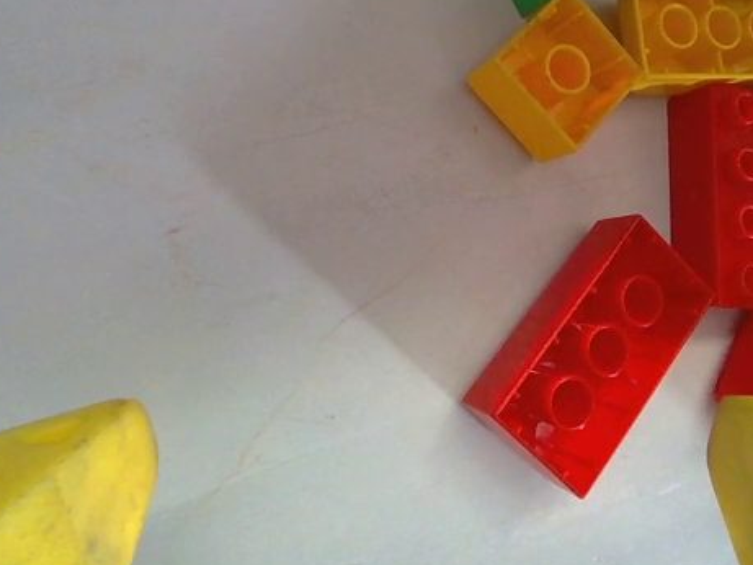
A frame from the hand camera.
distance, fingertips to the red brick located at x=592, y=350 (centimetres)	7.7
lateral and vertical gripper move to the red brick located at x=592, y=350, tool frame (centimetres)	right 4.0, down 3.2
